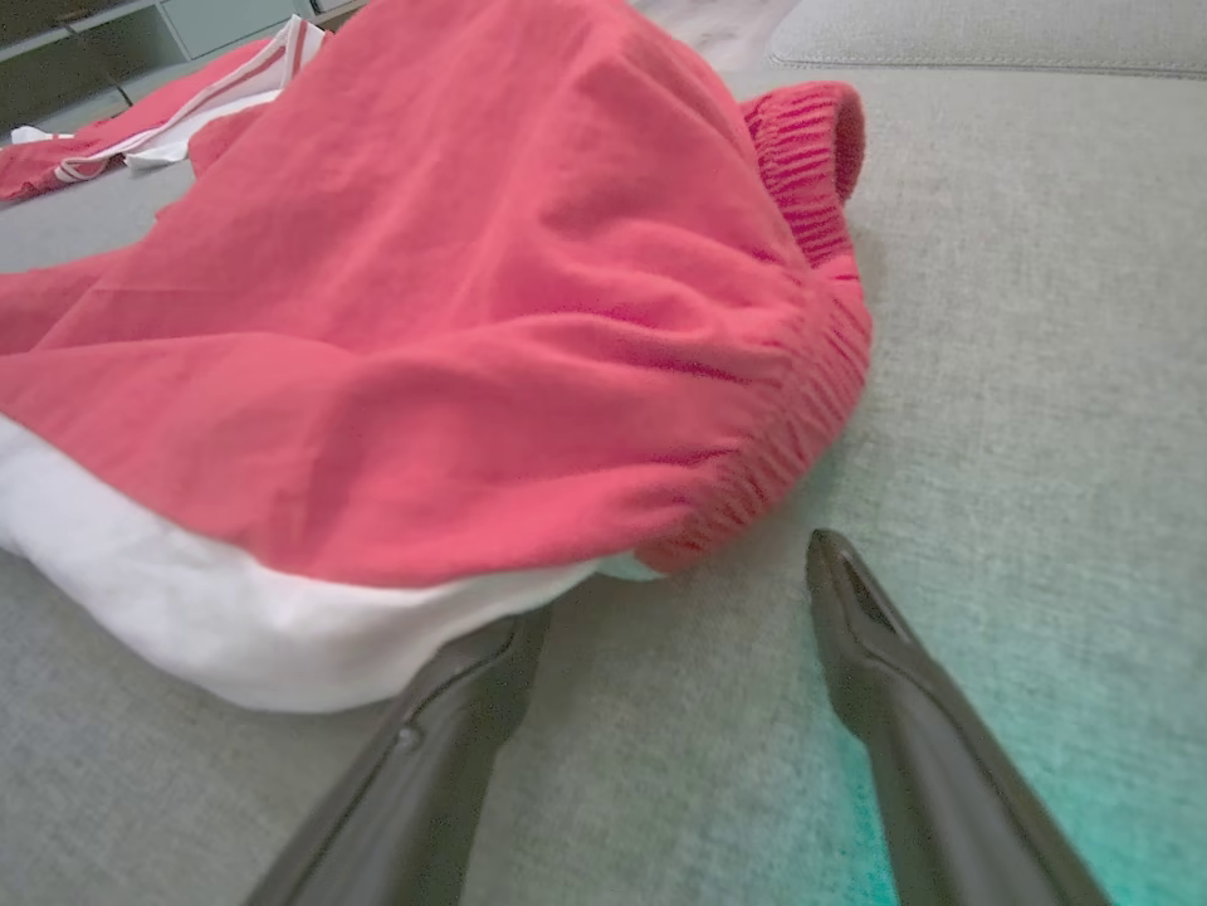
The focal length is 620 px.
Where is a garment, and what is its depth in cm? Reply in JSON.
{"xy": [455, 366], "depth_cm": 8.8}
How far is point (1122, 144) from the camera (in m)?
0.189
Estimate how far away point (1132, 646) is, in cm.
9.4
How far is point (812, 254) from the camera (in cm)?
13.6
